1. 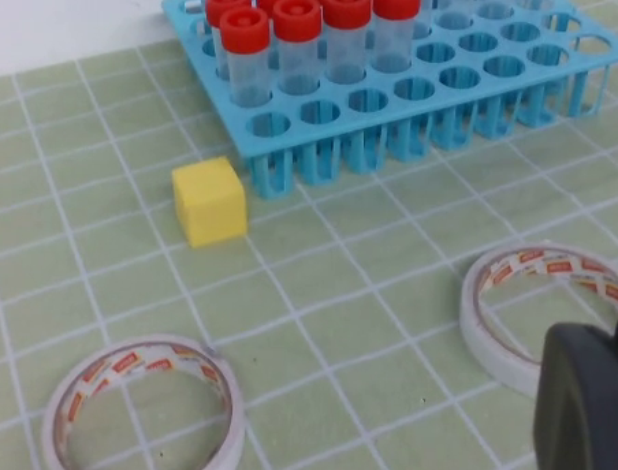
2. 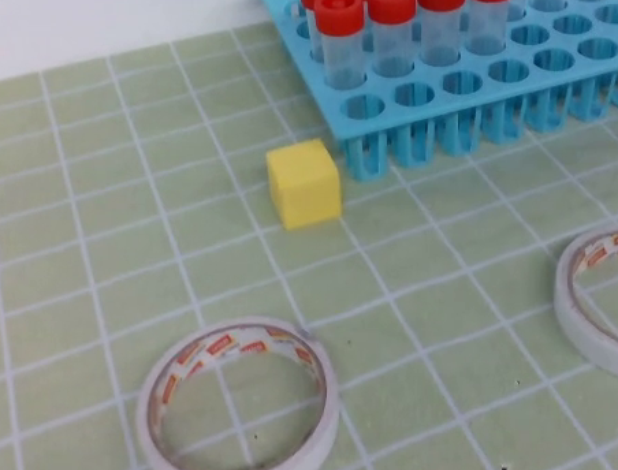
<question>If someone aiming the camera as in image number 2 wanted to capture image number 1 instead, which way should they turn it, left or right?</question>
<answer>right</answer>
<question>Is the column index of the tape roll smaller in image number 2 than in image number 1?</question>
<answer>no</answer>
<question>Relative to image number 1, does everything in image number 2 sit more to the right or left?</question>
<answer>right</answer>
